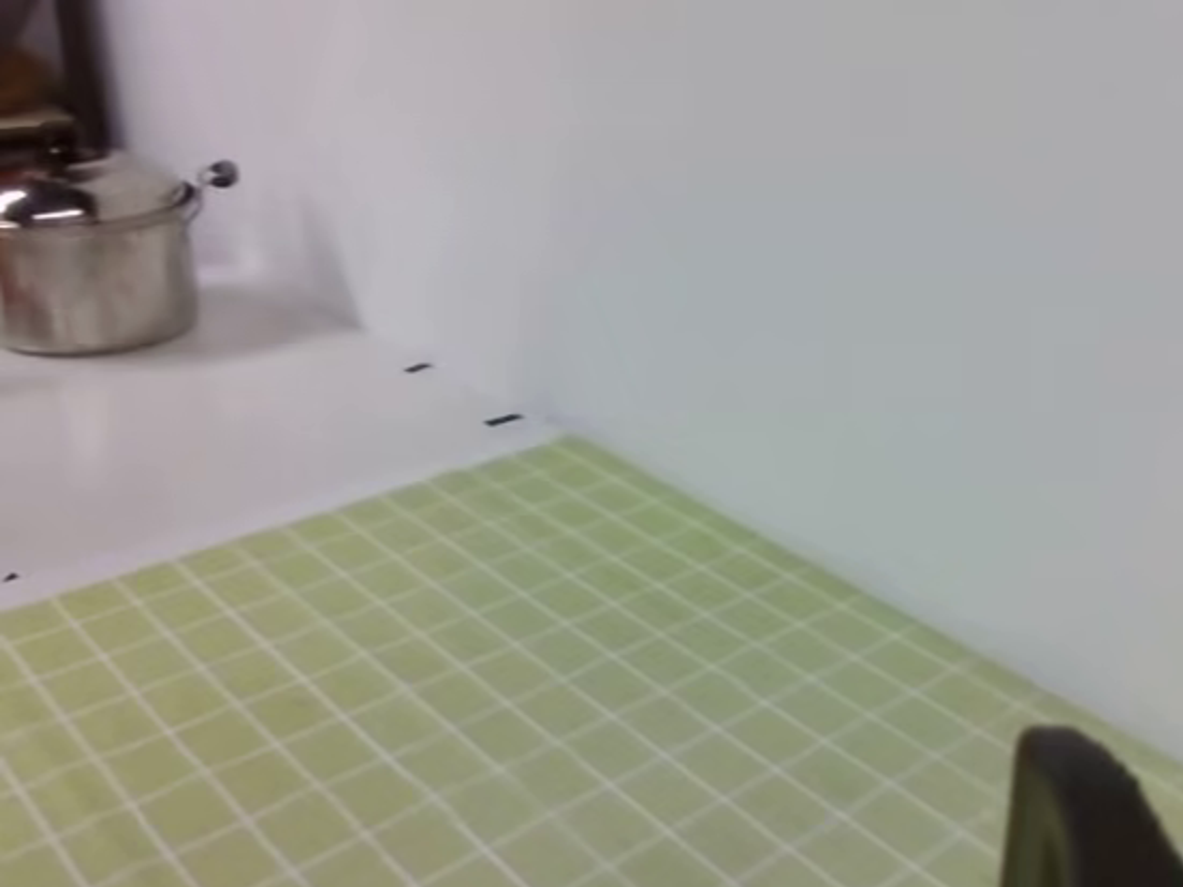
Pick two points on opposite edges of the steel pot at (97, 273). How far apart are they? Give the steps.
Actual size ~ 19.6 cm
Opposite edges: (119, 153), (119, 351)
Size in the image = 351 - 153 = 198 px
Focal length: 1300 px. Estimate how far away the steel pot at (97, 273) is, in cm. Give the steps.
Depth = focal length * actual size / size in the image = 1300 * 19.6 / 198 = 128.7 cm
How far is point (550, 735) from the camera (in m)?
0.726
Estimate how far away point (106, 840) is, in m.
0.640
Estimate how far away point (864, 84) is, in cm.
75.3
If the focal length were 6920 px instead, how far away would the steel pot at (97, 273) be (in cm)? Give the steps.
Depth = focal length * actual size / size in the image = 6920 * 19.6 / 198 = 685.0 cm
